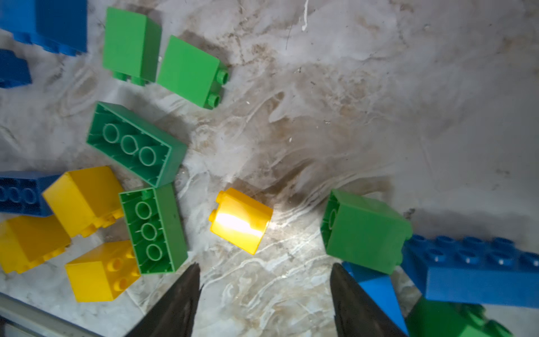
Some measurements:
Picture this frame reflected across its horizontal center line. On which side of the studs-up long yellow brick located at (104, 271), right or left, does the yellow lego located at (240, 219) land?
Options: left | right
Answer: right
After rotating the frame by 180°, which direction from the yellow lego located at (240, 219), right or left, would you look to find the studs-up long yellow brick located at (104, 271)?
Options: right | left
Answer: right
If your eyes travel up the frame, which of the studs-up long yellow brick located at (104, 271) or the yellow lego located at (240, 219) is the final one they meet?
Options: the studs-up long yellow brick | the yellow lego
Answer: the yellow lego
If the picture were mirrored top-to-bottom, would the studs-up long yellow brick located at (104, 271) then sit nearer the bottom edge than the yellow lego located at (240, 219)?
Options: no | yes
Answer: no
